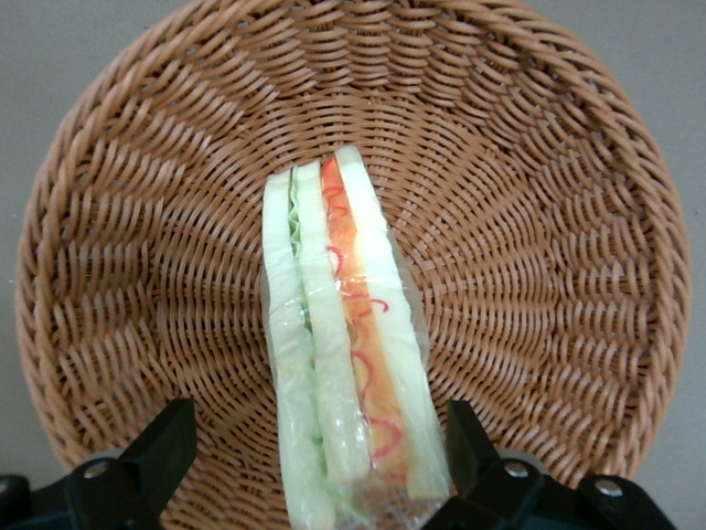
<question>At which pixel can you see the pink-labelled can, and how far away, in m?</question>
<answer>This photo doesn't show any pink-labelled can.</answer>
<question>Where in the image do you see the basket, and how far from the camera (in m)?</question>
<answer><530, 221>, 0.227 m</answer>
<question>How far is the surface at <96, 316> located from the sandwich at <342, 364>? Tell me briefly.</question>
<answer>Looks like 0.137 m.</answer>
